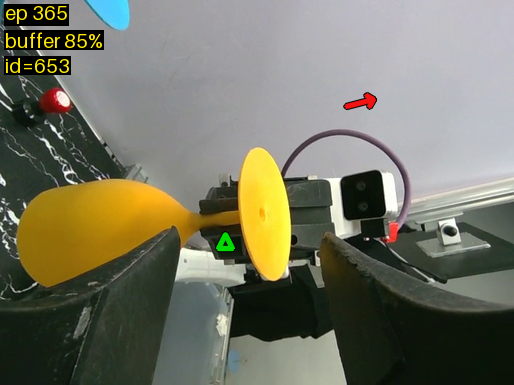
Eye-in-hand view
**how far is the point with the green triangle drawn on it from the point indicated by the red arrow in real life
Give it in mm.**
475 millimetres

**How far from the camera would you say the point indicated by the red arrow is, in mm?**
588 millimetres

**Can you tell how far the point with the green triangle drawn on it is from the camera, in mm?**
246 millimetres

